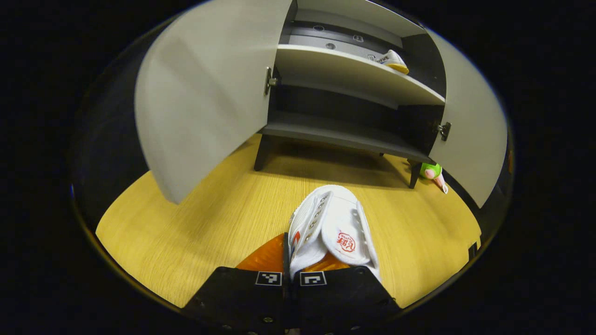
Query: Say how far the spot at pixel (275, 116) is from the spot at pixel (256, 69). (in centimetres)
Result: 20.9 centimetres
Query: Can you tell how far the spot at pixel (396, 131) is from the camera, in centimetres?
Result: 44.9 centimetres
Query: Which is nearer to the camera, would you say: the spot at pixel (275, 116) or the spot at pixel (283, 145)?
Result: The spot at pixel (275, 116)
